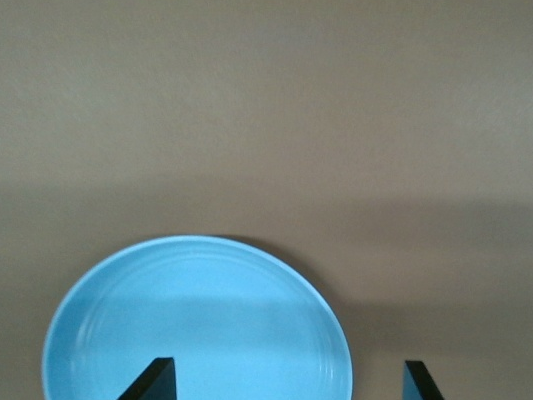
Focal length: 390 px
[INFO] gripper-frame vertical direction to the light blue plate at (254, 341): down
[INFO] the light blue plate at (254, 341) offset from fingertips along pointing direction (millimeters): 101
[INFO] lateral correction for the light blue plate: left
